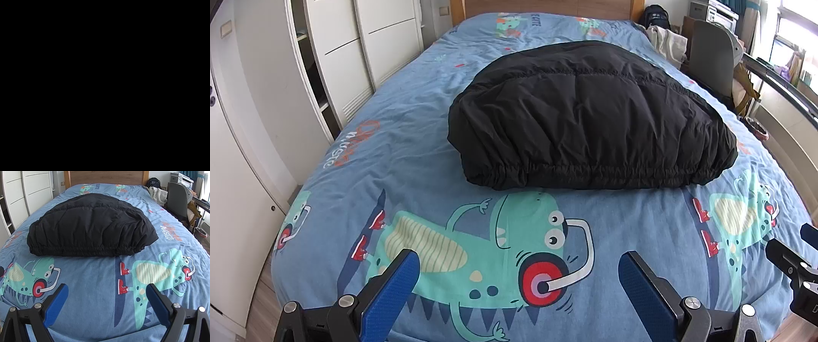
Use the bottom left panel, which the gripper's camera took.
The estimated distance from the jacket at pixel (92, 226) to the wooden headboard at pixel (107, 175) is 1.750 m.
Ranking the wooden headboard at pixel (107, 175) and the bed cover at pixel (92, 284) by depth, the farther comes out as the wooden headboard.
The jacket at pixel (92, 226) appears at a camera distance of 0.308 m.
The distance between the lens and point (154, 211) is 0.762 m.
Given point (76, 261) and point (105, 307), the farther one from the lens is point (76, 261).
